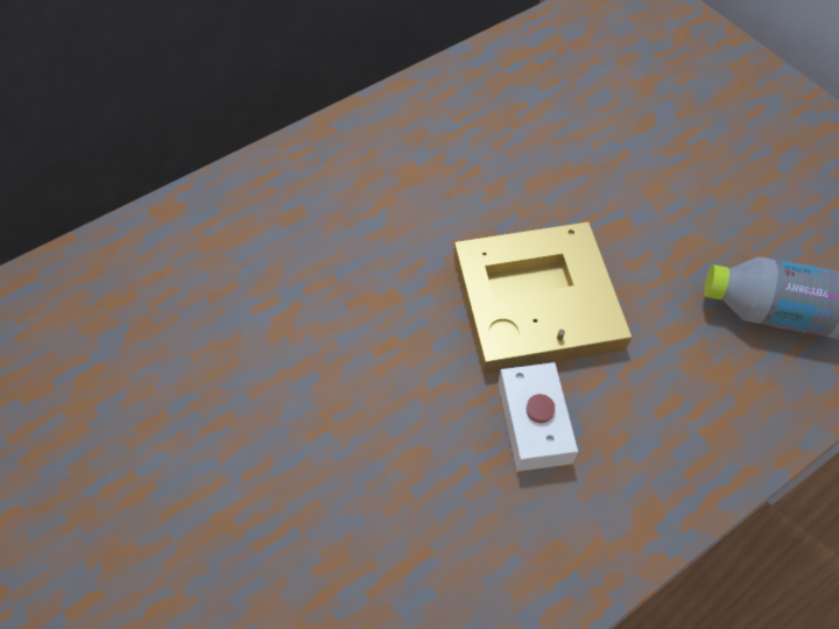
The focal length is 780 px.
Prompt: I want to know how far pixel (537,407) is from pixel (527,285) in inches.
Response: 5.5 in.

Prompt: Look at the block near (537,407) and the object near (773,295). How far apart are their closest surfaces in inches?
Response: 6.3 in.

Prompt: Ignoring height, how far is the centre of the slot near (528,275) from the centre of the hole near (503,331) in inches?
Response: 2.6 in.

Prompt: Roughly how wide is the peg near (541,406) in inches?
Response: 0.9 in.

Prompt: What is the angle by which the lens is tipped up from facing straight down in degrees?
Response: 31°.

